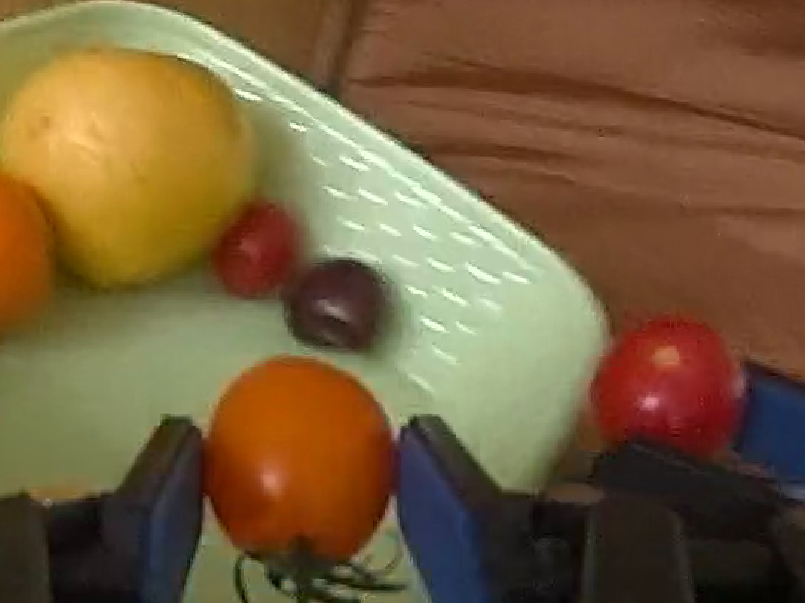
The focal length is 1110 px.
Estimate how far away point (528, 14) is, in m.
0.383
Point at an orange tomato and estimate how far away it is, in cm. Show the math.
Position in the image: (300, 455)
Edges: (290, 552), (307, 358)
Size in pixels = sqrt((307 - 290)^2 + (552 - 358)^2) = 195 px
True size: about 2.7 cm
Distance = focal length * true size / size in pixels = 1110 * 2.7 / 195 = 15.4 cm
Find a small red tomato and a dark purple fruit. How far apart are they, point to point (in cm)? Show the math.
Small red tomato: at (257, 248), depth: about 29.8 cm
Dark purple fruit: at (337, 302), depth: about 29.2 cm
Gap across the image: about 2.6 cm
Depth gap = 29.8 - 29.2 = 0.6 cm
Straight-line distance = sqrt(gap across the image^2 + depth gap^2) = sqrt(2.6^2 + 0.6^2) = 2.7 cm
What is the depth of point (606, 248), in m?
0.377
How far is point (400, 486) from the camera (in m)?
0.146
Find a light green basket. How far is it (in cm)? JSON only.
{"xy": [437, 207], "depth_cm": 30.0}
